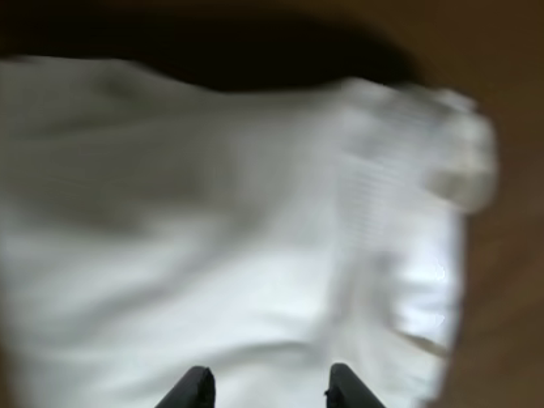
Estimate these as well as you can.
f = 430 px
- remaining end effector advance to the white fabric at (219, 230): 0.116 m
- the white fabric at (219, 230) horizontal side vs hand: left
